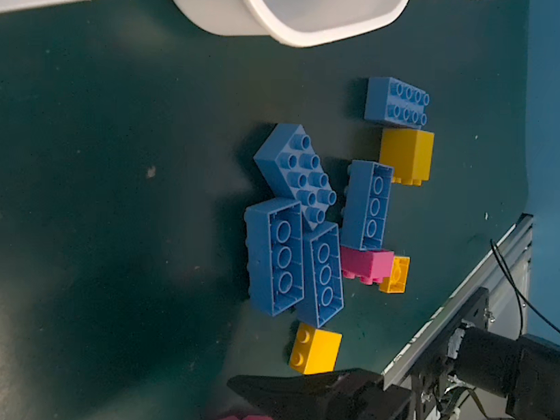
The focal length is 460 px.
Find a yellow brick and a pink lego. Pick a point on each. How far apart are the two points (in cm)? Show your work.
Yellow brick: at (406, 144), depth: about 38.3 cm
Pink lego: at (369, 266), depth: about 35.5 cm
Difference across the image: about 9.7 cm
Depth difference = 38.3 - 35.5 = 2.8 cm
Straight-line distance = sqrt(difference across the image^2 + depth difference^2) = sqrt(9.7^2 + 2.8^2) = 10.1 cm
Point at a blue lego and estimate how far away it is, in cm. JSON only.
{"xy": [273, 221], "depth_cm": 28.6}
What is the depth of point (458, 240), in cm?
54.6
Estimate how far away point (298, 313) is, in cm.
33.3
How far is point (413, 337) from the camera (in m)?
0.49
